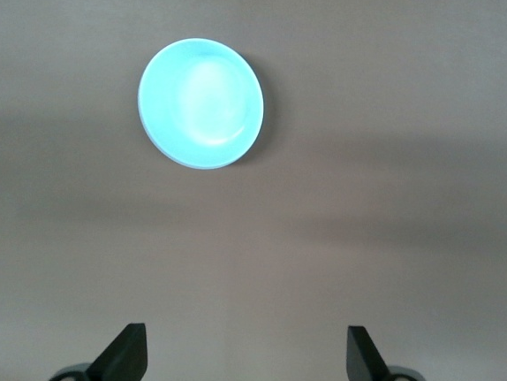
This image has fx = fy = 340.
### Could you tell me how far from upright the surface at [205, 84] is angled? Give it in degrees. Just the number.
84

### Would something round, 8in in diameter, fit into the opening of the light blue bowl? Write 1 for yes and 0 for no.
0

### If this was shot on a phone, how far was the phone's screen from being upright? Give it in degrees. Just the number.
70

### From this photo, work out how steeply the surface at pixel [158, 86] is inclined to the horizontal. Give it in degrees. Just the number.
50

